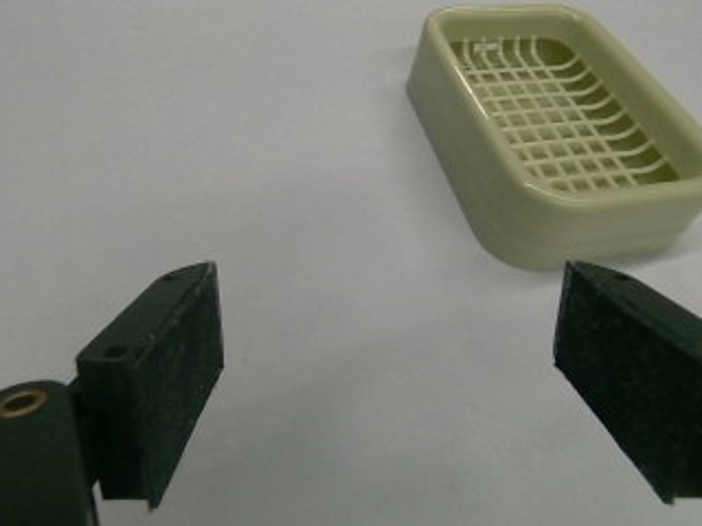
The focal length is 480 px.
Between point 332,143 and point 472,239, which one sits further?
point 332,143

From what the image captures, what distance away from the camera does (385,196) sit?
0.187 metres

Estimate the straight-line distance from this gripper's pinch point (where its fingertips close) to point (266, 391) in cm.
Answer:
4.9

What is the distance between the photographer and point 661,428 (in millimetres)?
73

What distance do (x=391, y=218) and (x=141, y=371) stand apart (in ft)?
0.419

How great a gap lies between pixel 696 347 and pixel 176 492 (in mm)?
117

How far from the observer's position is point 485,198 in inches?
6.67

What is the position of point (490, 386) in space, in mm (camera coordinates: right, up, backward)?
(42, -38, -145)

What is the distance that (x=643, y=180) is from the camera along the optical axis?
7.33 inches

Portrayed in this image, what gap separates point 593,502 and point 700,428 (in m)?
0.076

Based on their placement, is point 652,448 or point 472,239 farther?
point 472,239

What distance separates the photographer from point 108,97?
0.205 metres

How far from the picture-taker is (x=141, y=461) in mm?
67

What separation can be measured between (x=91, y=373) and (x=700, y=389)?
3.29 inches

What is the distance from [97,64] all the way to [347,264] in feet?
0.517

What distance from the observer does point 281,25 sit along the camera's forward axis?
25.1 cm

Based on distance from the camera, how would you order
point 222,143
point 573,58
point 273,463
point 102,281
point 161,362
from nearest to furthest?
point 161,362 → point 273,463 → point 102,281 → point 222,143 → point 573,58

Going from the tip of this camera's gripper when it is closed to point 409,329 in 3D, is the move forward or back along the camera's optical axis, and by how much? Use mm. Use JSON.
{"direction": "forward", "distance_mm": 40}

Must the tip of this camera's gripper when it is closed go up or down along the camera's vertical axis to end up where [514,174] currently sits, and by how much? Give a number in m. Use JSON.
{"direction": "up", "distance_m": 0.036}

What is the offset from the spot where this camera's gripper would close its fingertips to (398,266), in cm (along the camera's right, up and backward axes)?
(0.9, 0.6, -5.4)

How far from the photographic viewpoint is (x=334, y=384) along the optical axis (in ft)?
0.462

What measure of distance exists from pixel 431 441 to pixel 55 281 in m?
0.127

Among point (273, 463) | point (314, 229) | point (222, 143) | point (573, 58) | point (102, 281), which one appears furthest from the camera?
point (573, 58)

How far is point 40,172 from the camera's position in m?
0.176

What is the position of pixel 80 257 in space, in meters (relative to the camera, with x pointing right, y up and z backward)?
(-0.091, 0.002, -0.157)

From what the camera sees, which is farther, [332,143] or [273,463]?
[332,143]

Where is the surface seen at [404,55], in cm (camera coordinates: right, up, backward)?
(2.7, 10.7, -24.5)
